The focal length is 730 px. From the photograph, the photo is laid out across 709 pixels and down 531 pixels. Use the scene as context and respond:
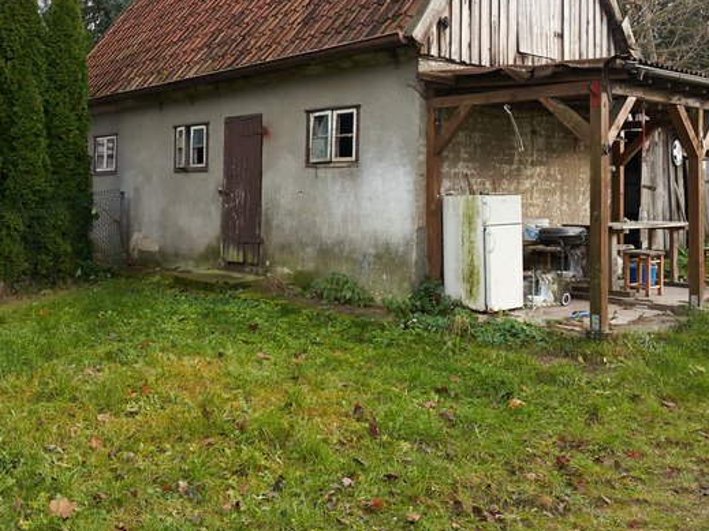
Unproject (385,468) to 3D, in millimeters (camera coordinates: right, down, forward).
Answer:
(191, 1359, 5150)

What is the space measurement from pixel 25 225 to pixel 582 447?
998cm

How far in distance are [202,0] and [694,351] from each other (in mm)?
11469

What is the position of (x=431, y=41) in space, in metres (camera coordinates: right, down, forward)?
(1.02, -3.03, 9.70)

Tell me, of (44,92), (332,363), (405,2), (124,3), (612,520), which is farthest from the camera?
(124,3)

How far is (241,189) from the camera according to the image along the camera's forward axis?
12.2 m

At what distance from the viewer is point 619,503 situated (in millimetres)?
4984

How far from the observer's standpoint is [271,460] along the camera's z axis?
518cm

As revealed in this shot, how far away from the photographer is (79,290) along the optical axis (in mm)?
12232

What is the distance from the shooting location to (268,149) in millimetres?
11682

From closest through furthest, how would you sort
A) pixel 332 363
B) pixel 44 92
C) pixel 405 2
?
1. pixel 332 363
2. pixel 405 2
3. pixel 44 92

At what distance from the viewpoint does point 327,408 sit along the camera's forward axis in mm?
6190

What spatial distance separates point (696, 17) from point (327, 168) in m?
18.9

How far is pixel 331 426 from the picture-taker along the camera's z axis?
230 inches

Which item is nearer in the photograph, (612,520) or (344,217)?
(612,520)

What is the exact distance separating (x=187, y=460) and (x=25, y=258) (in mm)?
8550

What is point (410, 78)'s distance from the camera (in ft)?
31.6

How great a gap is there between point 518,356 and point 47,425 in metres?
4.83

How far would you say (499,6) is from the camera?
11.0 m

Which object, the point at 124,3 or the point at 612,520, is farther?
the point at 124,3

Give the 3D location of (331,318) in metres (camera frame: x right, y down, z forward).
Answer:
(-0.33, 0.67, 9.59)

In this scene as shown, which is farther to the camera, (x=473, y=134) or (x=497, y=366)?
(x=473, y=134)

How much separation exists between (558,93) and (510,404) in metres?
3.95
